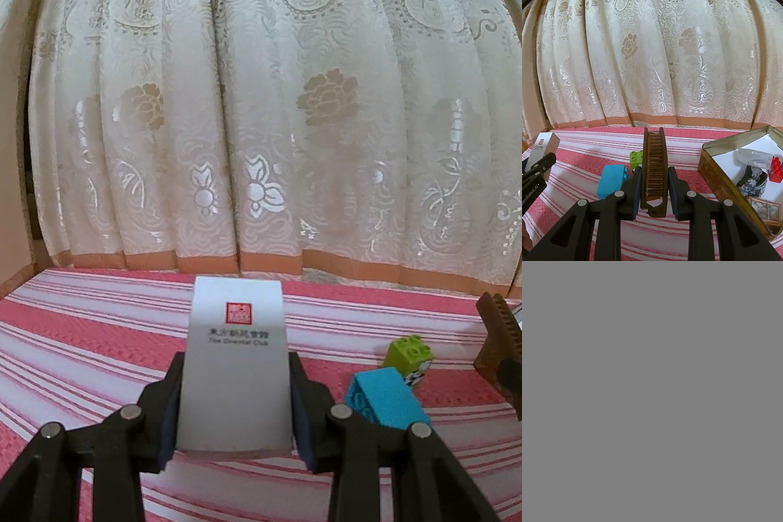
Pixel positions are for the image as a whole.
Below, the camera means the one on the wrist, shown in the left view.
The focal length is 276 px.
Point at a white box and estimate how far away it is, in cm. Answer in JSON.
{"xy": [236, 365], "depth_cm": 9.9}
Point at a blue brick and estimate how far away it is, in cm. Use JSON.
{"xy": [387, 399], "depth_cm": 15.8}
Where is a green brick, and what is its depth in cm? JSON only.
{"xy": [410, 352], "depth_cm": 18.8}
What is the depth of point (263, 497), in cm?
13.1
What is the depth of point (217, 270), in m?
0.407
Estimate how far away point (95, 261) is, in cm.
43.9
